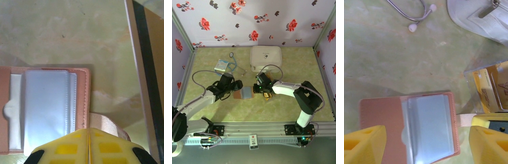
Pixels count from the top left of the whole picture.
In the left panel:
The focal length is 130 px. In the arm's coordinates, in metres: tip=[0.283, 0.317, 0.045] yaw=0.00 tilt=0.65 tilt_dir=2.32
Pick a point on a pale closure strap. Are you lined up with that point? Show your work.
Pale closure strap: at (106, 123)
Where the gripper would land, going straight down: (103, 123)
Gap right in the image ≈ 0.003 m
Gap up in the image ≈ 0.000 m
Image right, in the arm's axes = (cos(yaw), sin(yaw)) = (cos(0.00), sin(0.00)) = (1.000, 0.000)
Image up, in the arm's axes = (-sin(yaw), cos(yaw)) = (0.000, 1.000)
Move = gap right · image right + gap up · image up = 0.003 · (1.000, 0.000) + 0.000 · (0.000, 1.000) = (0.003, 0.000) m
Goal = tip + move = (0.283, 0.317) + (0.003, 0.000) = (0.286, 0.317) m
Distance to move = √(0.003² + 0.000²) = 0.003 m
Lined up (within 0.02 m)? 0.003 < 0.02, so yes
